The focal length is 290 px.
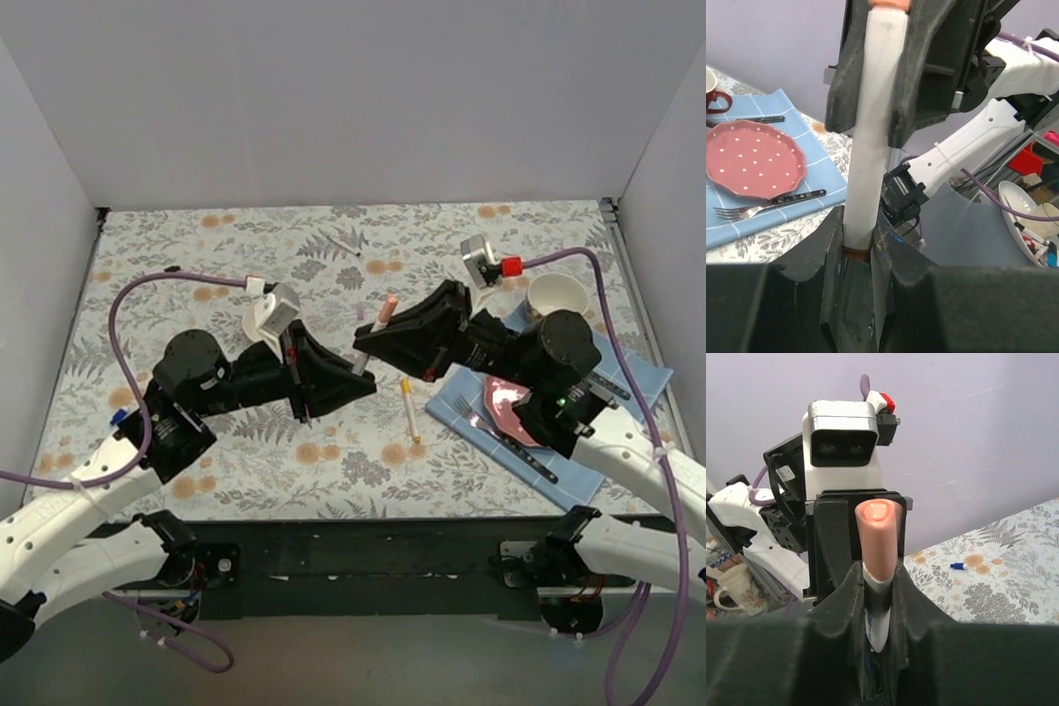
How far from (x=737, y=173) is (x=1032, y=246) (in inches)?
28.86

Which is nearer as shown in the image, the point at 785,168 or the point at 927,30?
the point at 927,30

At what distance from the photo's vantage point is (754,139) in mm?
568

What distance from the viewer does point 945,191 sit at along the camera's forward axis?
2.653 feet

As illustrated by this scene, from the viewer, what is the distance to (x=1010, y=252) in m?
0.78

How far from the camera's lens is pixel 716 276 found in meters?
0.03

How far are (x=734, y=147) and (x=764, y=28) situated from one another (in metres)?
0.31

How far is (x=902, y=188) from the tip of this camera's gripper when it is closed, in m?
0.36

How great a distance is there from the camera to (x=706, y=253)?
0.40 meters

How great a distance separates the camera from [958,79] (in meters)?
0.15

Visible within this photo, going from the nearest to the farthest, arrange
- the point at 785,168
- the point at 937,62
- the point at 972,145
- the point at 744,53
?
the point at 937,62
the point at 972,145
the point at 785,168
the point at 744,53

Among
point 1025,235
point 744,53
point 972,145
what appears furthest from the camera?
point 1025,235

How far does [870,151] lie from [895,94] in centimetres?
2.1

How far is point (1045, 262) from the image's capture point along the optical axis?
29.99 inches

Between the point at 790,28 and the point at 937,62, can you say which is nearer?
the point at 937,62

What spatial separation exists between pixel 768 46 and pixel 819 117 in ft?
0.68

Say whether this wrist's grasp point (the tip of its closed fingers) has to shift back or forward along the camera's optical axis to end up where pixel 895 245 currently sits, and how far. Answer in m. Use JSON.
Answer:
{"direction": "back", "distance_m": 0.056}

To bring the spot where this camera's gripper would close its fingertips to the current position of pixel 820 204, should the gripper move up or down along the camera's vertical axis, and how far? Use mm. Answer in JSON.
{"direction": "down", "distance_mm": 35}

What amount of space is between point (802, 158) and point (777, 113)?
0.16 metres

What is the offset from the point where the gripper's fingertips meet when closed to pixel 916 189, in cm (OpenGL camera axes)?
(7.0, -0.2, -34.3)

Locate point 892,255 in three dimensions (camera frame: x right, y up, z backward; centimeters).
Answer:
(0.3, -2.3, -8.5)

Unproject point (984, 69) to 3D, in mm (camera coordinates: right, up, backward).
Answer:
(94, 99, -274)

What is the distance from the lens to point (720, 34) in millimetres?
658

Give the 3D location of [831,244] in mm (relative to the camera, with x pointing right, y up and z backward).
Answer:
(-17, -22, -93)

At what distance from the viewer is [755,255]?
43.2cm

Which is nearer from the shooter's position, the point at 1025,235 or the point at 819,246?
the point at 819,246

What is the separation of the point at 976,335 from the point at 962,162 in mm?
482
